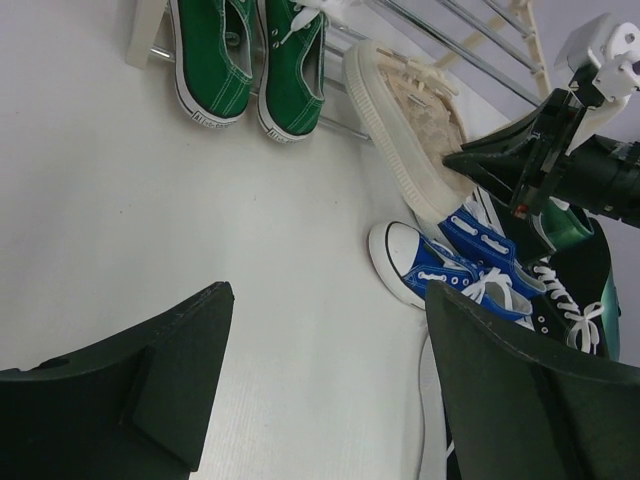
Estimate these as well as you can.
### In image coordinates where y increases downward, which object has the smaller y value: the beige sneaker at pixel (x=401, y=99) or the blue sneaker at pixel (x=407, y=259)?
the beige sneaker

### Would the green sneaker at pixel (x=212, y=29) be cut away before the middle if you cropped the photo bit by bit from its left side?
yes

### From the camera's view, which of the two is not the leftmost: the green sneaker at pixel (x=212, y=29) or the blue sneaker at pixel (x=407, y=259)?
the blue sneaker

